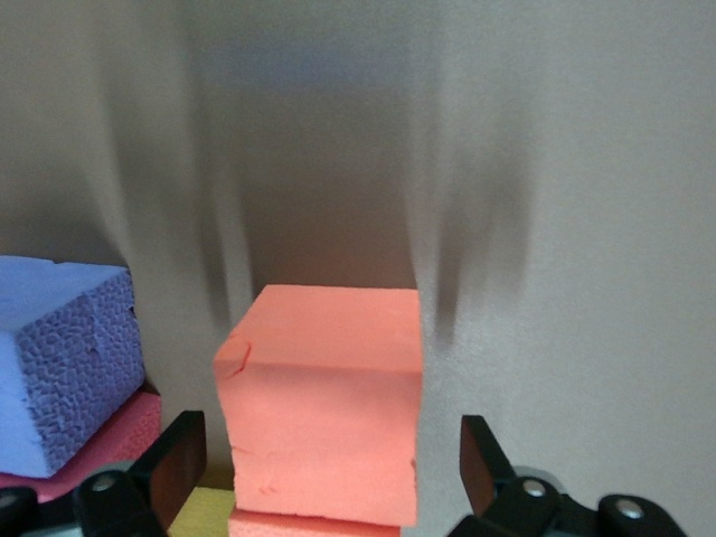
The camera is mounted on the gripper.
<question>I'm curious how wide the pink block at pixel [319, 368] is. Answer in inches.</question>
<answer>~2.3 in</answer>
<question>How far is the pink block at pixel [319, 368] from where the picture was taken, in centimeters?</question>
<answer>~12.0 cm</answer>
